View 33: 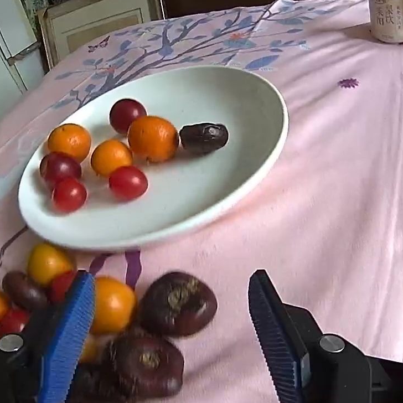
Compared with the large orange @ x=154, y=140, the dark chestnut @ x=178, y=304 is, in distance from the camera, closer.
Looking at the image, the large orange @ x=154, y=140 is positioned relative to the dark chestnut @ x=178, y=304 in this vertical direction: up.
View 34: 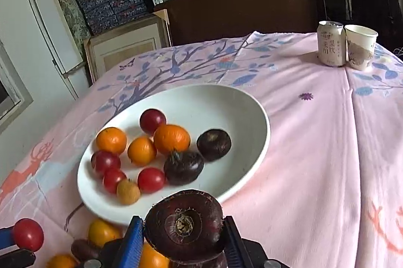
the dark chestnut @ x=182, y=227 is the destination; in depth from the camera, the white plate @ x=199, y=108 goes closer
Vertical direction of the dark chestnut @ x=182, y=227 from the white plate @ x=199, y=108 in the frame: down
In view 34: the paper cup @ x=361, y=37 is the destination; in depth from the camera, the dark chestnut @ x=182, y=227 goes farther
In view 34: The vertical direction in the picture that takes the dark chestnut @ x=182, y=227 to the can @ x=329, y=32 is up.
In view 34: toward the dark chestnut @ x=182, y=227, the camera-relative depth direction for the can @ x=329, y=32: closer
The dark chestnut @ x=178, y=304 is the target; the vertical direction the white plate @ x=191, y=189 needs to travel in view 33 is down.
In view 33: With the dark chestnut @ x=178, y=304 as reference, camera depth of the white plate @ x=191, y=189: farther.
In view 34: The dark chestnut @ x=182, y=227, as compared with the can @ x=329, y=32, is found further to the left in the image.
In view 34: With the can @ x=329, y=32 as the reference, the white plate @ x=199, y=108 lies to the left in the picture.
